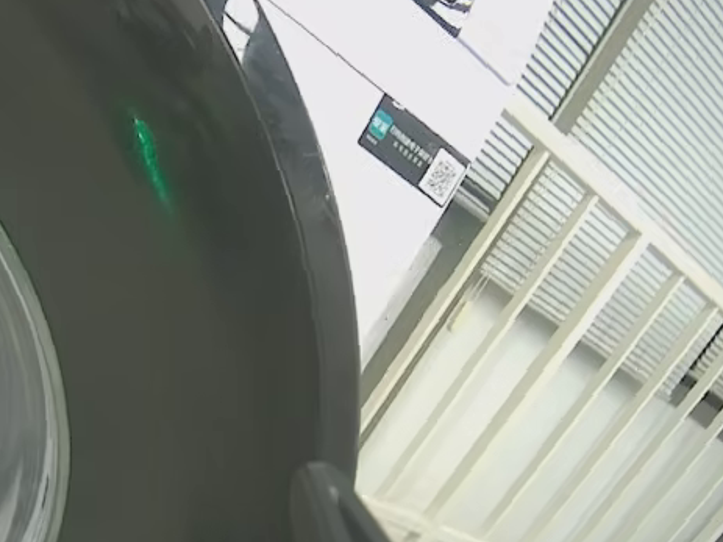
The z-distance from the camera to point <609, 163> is 2.166 meters.
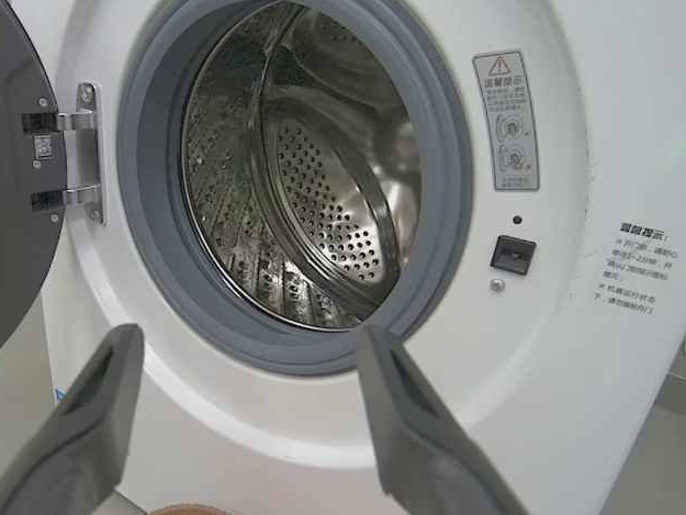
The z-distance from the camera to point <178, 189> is 0.595 meters.
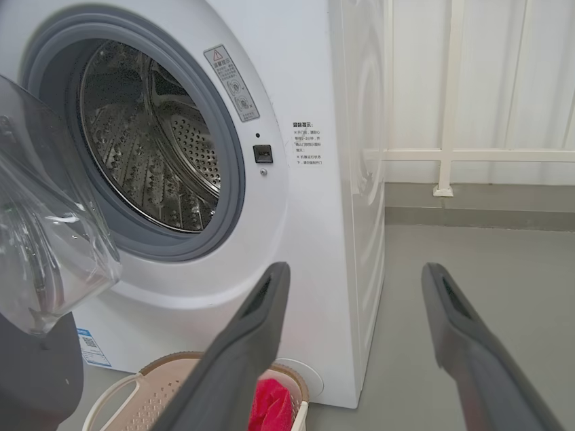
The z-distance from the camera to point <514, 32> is 1.072 meters.
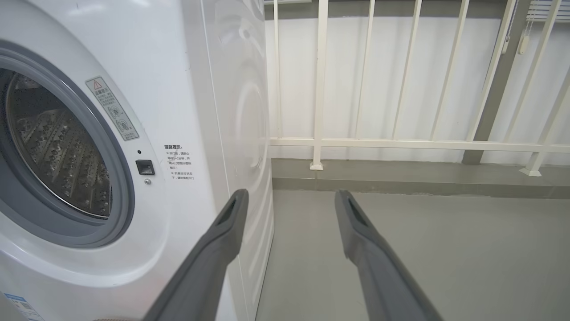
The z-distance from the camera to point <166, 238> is 0.340 meters.
